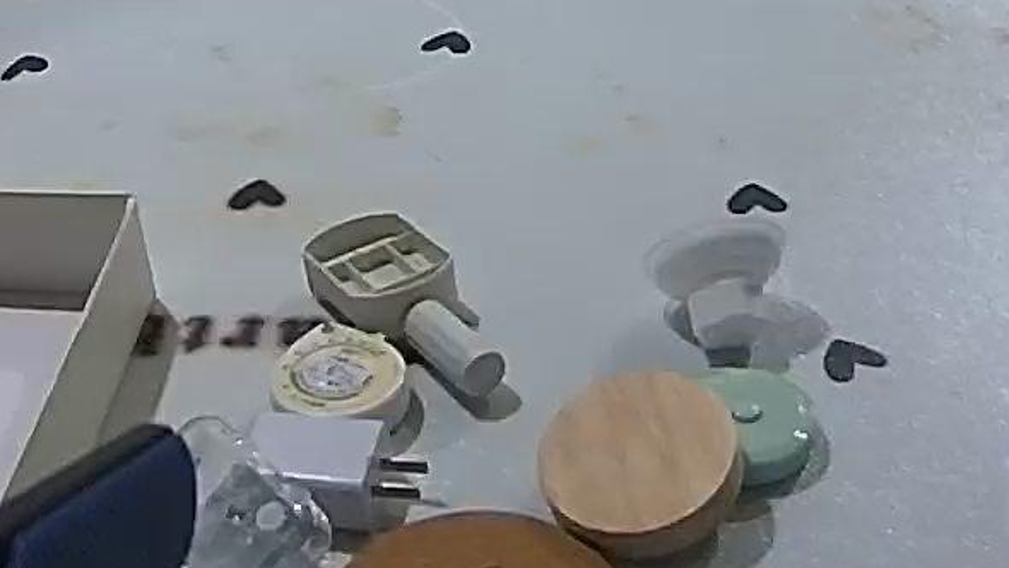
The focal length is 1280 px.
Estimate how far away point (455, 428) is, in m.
0.452
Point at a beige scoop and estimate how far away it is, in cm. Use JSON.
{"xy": [394, 278], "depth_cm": 51.4}
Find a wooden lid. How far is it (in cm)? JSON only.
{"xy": [642, 461], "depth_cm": 40.6}
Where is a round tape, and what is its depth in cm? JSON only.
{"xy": [342, 375], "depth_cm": 45.1}
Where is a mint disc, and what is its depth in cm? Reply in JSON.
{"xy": [770, 423], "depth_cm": 43.3}
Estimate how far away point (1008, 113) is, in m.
0.645
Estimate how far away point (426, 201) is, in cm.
58.0
